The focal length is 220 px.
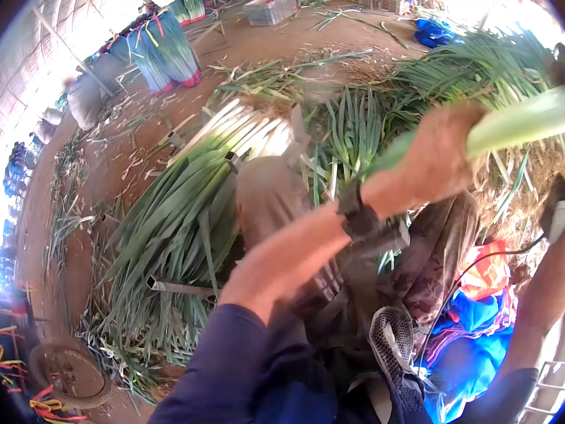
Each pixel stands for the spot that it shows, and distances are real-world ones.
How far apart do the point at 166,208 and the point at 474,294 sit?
1.097 m

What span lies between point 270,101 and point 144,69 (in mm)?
1509

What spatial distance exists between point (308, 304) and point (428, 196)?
0.320 m

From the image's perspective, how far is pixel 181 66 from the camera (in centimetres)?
125.1

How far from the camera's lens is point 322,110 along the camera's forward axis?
1073mm

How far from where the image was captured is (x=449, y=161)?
0.149 metres

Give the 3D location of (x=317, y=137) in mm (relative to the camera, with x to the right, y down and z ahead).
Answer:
(174, -370, 1021)

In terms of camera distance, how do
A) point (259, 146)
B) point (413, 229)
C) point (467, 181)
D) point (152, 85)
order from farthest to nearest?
point (152, 85) → point (259, 146) → point (413, 229) → point (467, 181)

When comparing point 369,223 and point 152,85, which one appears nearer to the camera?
point 369,223

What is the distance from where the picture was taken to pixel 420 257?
375 mm

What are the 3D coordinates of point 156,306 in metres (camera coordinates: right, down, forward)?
(-0.416, 0.306, 0.577)

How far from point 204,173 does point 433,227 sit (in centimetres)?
58.1

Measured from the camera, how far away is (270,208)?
405mm

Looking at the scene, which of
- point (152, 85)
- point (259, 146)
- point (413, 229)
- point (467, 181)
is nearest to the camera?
point (467, 181)

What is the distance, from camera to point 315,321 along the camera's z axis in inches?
15.32

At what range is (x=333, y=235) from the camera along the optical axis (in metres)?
0.221

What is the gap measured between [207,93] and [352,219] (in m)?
1.554

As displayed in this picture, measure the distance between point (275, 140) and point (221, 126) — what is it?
20.4 cm

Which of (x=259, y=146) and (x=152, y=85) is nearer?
(x=259, y=146)

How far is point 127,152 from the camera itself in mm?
1339

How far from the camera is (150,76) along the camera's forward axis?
1344 millimetres

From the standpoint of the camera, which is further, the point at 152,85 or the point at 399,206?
the point at 152,85

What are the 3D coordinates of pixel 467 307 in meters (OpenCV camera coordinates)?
(0.651, 0.336, 0.499)
